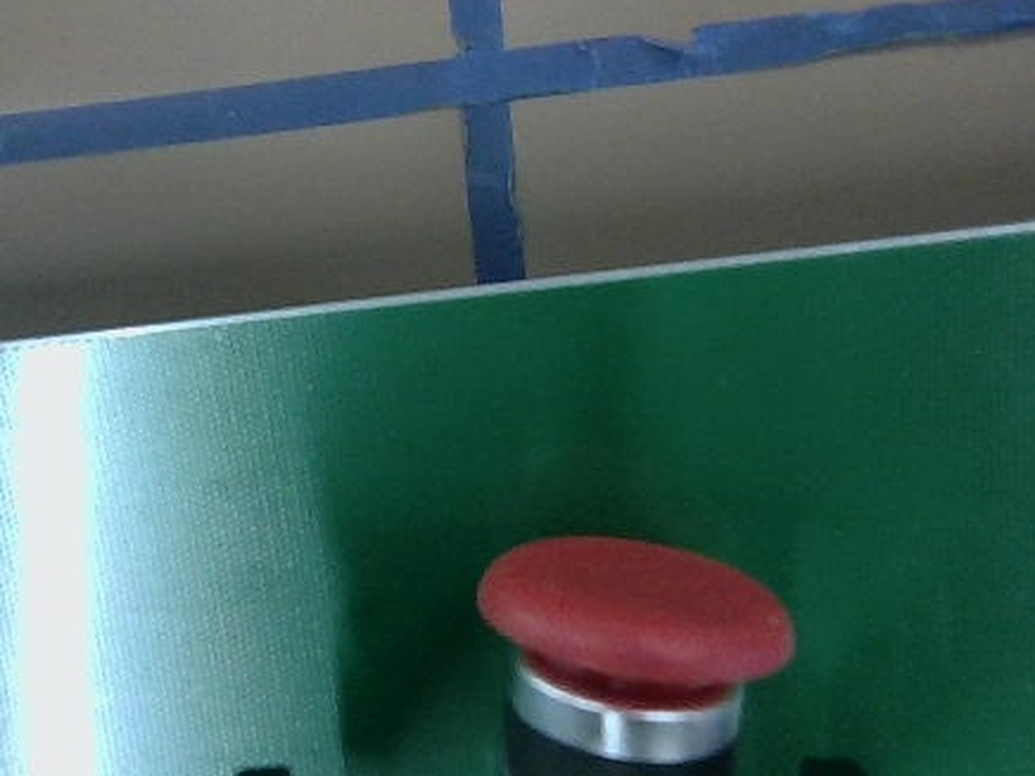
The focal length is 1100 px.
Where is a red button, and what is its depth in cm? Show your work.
Location: (623, 622)
Endpoints: (479, 606), (791, 640)
Apparent size = √((791 - 479)² + (640 - 606)²) = 314 px
Physical size ≈ 4.0 cm
Distance = focal length · physical size / apparent size = 1100 · 4.0 / 314 = 14.0 cm
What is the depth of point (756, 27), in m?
0.215
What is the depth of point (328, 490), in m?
0.160
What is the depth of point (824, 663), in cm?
15.8
